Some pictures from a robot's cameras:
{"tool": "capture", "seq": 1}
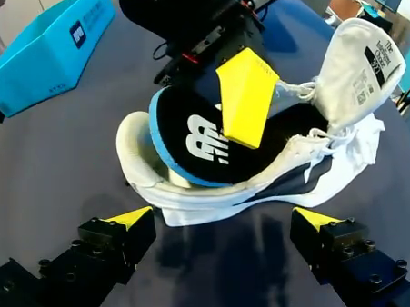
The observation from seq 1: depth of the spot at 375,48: 2.8 in
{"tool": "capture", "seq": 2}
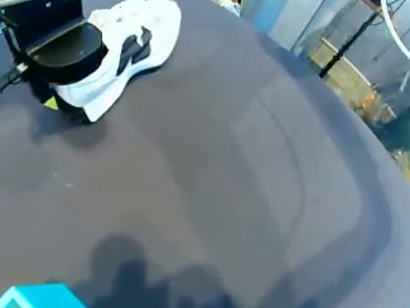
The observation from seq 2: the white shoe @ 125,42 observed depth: 14.2 in
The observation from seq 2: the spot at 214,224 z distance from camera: 14.2 in
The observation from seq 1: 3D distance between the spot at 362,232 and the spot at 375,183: 8.1 in
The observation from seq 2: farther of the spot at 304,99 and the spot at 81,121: the spot at 304,99
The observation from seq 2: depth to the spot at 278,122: 18.5 in
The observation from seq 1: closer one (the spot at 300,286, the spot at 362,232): the spot at 362,232
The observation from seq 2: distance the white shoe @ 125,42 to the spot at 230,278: 14.5 in
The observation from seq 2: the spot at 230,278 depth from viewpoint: 13.2 in
